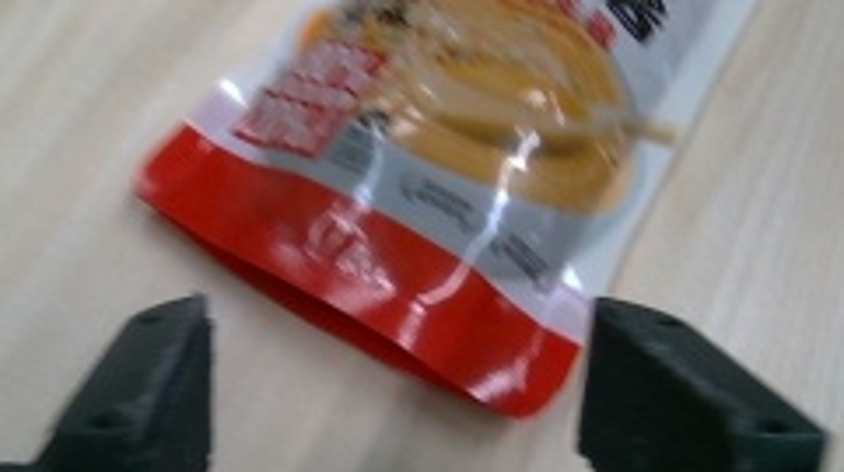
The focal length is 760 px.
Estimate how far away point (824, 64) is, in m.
0.19
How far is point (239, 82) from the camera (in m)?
0.17
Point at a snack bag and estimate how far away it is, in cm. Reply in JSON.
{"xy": [411, 176], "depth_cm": 14.4}
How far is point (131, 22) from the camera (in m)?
0.18
